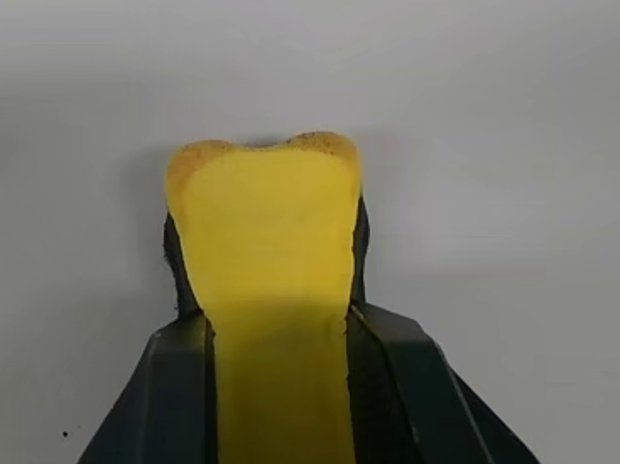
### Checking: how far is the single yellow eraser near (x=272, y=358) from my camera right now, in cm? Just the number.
9.3

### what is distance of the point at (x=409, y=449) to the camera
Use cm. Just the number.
6.8

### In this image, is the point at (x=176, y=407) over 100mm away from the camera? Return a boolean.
False

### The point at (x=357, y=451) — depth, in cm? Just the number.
8.8

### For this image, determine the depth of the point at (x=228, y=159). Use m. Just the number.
0.099

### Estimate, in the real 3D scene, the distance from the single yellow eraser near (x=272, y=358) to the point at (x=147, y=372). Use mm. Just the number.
24

